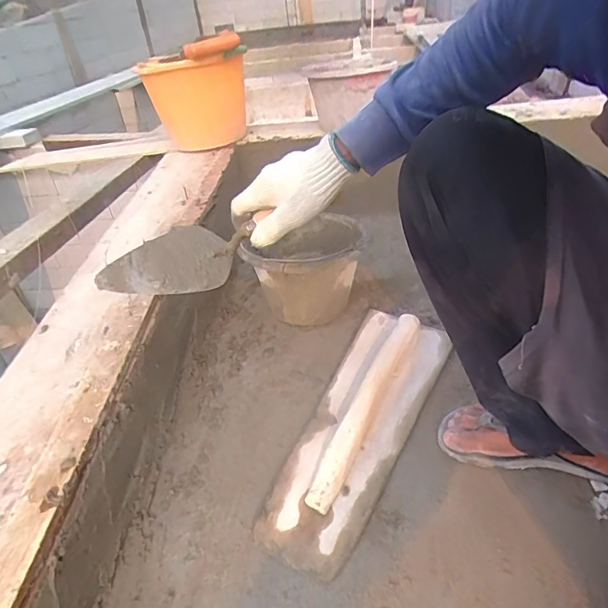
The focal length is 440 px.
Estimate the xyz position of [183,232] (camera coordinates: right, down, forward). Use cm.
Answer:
(-15.5, -9.2, 57.0)

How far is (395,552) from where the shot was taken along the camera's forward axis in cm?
53.3

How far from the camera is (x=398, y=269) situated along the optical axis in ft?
3.43

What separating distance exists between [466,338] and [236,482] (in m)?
0.37

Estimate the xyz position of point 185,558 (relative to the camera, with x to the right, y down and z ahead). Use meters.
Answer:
(-0.145, 0.313, 0.546)

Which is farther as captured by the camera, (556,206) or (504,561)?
(504,561)

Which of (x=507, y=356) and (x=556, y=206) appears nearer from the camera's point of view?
(x=556, y=206)

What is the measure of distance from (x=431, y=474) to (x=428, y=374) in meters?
0.18

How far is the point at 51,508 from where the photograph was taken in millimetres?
457

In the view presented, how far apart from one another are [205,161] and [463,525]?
96.9 centimetres

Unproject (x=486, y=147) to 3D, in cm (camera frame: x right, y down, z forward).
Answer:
(16.9, -14.5, 41.3)

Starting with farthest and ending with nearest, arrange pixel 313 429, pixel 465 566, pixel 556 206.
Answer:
pixel 313 429
pixel 465 566
pixel 556 206

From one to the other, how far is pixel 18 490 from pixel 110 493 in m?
0.10

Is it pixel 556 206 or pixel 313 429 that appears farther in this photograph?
pixel 313 429

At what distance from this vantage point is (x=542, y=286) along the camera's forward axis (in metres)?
0.40

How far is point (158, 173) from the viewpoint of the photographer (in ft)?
3.56

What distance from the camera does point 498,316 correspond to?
435 mm

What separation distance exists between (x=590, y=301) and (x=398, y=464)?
345 mm

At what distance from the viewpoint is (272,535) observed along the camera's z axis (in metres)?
0.55

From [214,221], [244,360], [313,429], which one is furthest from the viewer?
[214,221]

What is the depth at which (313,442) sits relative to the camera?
0.65m

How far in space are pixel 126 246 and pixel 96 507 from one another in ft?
1.62

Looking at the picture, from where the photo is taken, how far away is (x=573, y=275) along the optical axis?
0.40 metres
